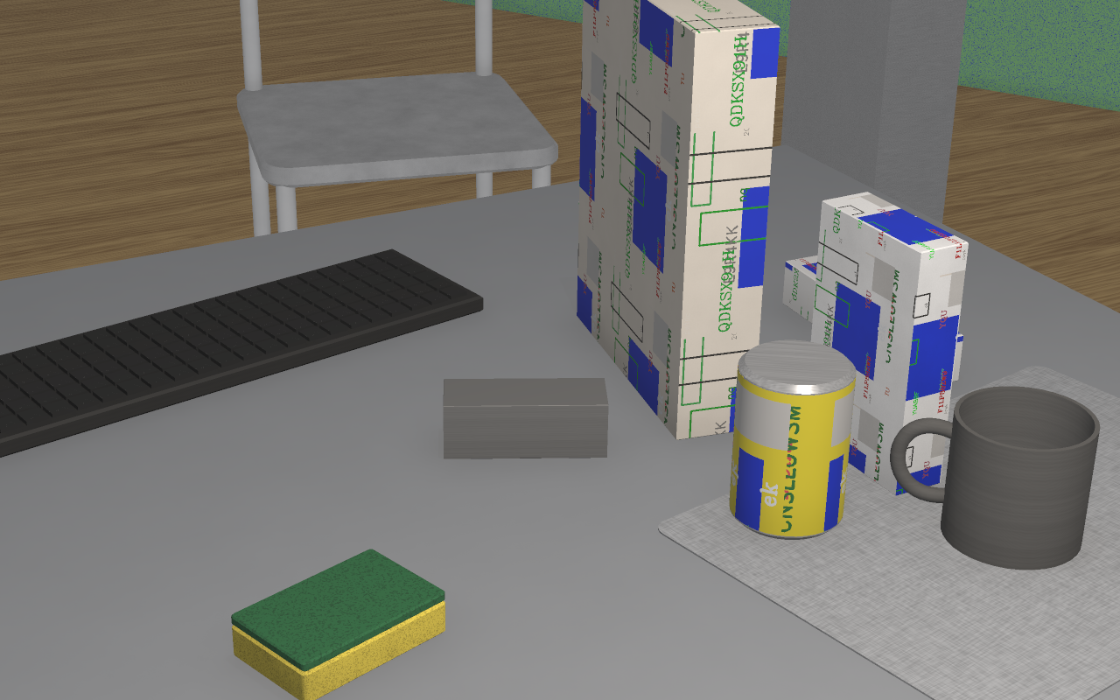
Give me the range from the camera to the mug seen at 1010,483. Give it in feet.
Approximately 3.6 ft.
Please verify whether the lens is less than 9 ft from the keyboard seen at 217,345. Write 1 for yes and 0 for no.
1
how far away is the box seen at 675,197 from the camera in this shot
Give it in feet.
4.0 ft from the camera.
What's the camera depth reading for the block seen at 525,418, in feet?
It's 4.1 ft away.
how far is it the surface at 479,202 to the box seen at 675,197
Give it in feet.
I'd say 1.7 ft.
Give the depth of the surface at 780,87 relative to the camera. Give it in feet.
The surface at 780,87 sits about 14.9 ft away.
